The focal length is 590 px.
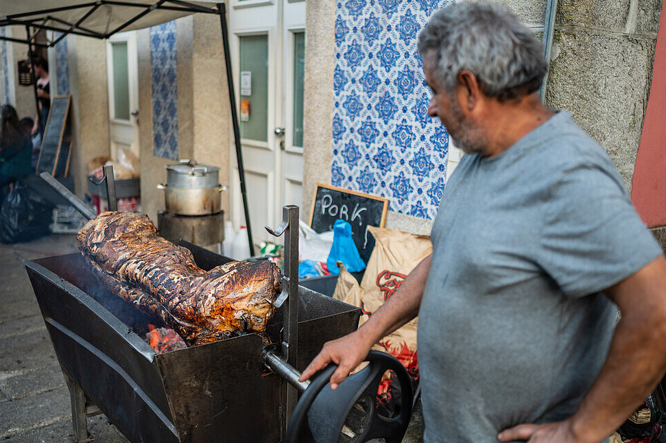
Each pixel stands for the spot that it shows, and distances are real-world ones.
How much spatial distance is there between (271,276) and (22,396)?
2.48 meters

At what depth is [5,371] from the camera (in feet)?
13.5

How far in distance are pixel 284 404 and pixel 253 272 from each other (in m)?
0.50

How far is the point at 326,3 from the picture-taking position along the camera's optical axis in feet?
14.5

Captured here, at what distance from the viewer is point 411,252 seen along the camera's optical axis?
363 cm

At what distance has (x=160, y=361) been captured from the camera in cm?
184

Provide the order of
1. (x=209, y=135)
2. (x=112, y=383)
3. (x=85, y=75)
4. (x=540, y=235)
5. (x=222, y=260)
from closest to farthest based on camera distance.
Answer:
(x=540, y=235), (x=112, y=383), (x=222, y=260), (x=209, y=135), (x=85, y=75)

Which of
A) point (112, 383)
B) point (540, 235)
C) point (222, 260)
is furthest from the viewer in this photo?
point (222, 260)

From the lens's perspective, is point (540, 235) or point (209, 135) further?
point (209, 135)

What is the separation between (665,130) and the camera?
11.5ft

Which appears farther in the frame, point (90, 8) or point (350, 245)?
point (90, 8)

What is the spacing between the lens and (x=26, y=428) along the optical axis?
3426mm

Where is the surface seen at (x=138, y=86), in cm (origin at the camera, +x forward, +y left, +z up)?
(739, 241, 167)

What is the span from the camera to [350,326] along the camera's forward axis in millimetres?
2408

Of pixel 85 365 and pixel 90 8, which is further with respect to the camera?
pixel 90 8

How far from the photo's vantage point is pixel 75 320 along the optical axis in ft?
8.30

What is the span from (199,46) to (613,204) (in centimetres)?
578

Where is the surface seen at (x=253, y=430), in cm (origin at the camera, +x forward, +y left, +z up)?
(214, 29, -76)

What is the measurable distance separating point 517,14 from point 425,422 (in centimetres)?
235

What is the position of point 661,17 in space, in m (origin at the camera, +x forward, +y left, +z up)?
(3.28, -1.85, 1.15)

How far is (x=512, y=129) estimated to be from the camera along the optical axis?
4.35 ft

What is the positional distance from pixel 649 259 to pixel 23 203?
7.78 m

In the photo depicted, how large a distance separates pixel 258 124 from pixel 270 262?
153 inches
